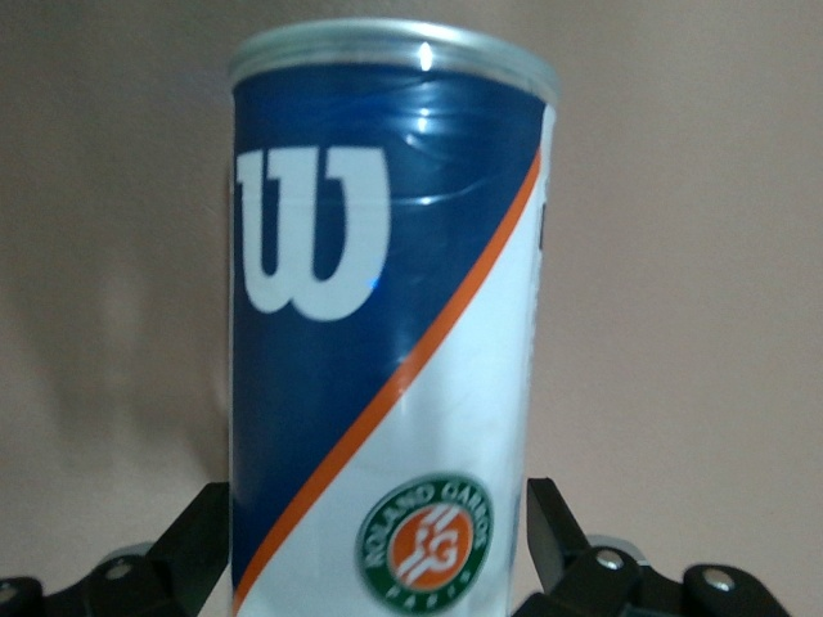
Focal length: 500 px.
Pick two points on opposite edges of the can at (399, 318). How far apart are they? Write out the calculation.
Physical span: about 6.7 cm
Endpoints: (230, 318), (534, 318)
Span in the image = 534 - 230 = 304 px
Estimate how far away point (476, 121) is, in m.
0.09
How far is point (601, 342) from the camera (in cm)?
18.6
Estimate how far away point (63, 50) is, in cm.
13.6
